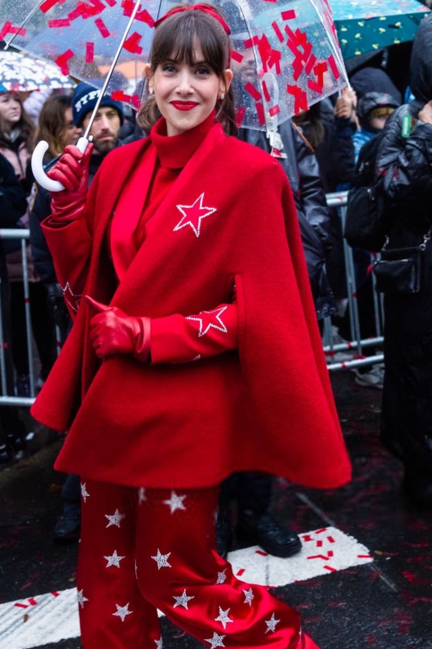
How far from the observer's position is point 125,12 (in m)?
3.58

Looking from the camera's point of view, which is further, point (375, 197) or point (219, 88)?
point (375, 197)

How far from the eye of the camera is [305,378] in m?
2.83

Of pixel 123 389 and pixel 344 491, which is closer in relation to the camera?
pixel 123 389

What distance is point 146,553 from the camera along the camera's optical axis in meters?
2.92

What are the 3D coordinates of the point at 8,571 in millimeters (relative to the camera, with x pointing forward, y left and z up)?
(4635, 972, -1156)

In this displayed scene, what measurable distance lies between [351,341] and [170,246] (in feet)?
13.6

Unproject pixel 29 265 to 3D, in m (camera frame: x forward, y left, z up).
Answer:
(6.30, 1.19, 0.38)

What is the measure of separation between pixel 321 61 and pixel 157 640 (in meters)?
2.01

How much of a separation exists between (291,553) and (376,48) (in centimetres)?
583

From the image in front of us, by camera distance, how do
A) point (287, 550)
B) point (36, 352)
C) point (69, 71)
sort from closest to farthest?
point (69, 71)
point (287, 550)
point (36, 352)

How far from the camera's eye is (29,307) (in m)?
6.20

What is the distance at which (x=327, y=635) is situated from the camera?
3922 millimetres

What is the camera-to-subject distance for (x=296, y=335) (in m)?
2.84

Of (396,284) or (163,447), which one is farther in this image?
(396,284)

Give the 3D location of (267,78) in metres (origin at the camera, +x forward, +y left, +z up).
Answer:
(3.40, -0.18, 0.85)

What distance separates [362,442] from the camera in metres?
6.15

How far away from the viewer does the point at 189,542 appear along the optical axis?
2.89 m

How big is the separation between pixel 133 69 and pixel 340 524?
2.47 metres

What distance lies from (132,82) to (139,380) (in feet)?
4.56

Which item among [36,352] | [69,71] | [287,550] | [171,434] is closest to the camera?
[171,434]

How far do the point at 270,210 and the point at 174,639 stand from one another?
1978 millimetres

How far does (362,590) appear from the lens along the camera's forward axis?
14.0 ft
